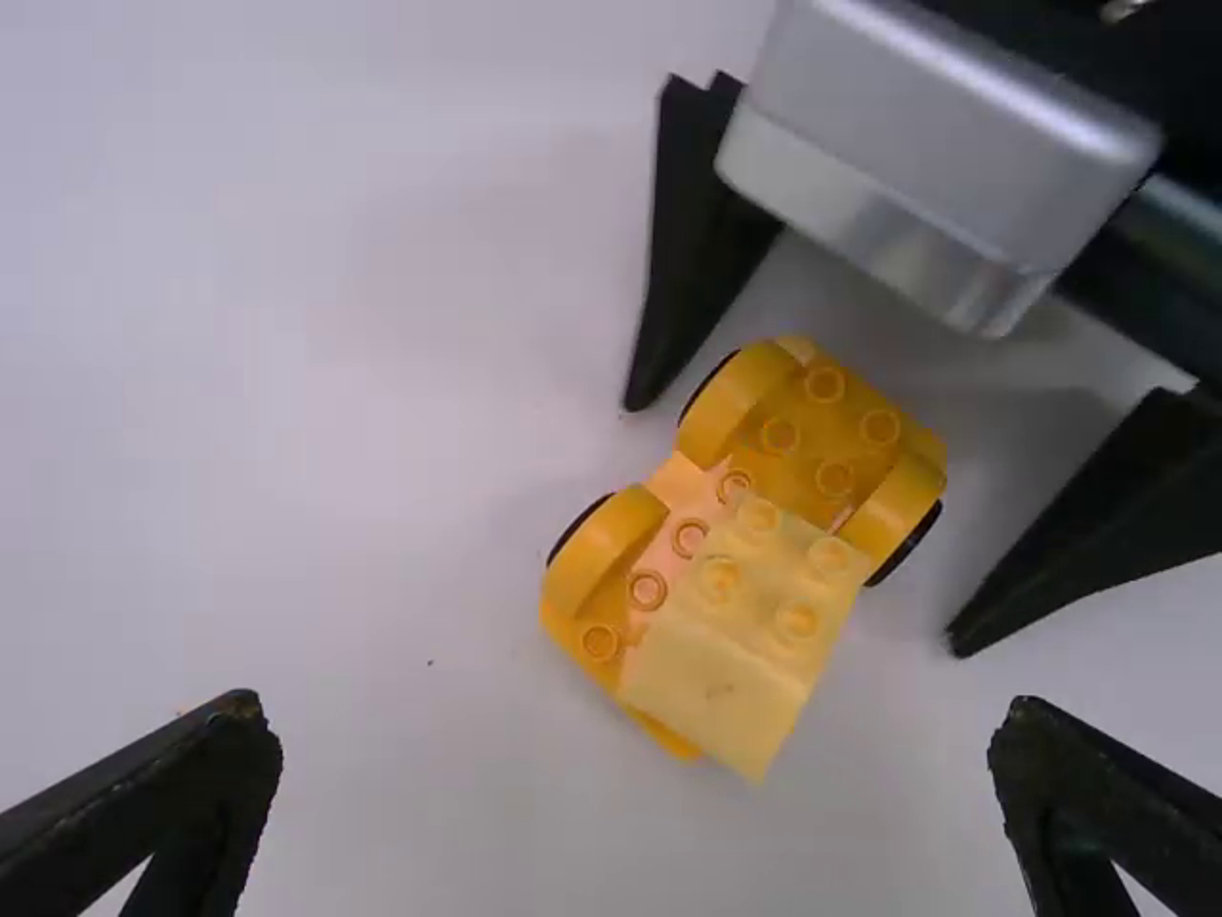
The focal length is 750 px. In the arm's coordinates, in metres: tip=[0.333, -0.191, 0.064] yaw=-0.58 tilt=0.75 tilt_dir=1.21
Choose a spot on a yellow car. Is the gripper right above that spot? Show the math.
Yellow car: at (736, 545)
Where the gripper would land: (689, 711)
Offset right in the picture ≈ 0.011 m
Offset up in the picture ≈ 0.033 m
Picture right, in the arm's axes = (cos(yaw), sin(yaw)) = (cos(-0.58), sin(-0.58)) = (0.836, -0.548)
Picture up, in the arm's axes = (-sin(yaw), cos(yaw)) = (0.548, 0.836)
Move = offset right · picture right + offset up · picture up = 0.011 · (0.836, -0.548) + 0.033 · (0.548, 0.836) = (0.027, 0.022) m
Goal = tip + move = (0.333, -0.191) + (0.027, 0.022) = (0.360, -0.169) m
Length of the move = √(0.027² + 0.022²) = 0.035 m
Lined up (within 0.02 m)? 0.035 ≥ 0.02, so no
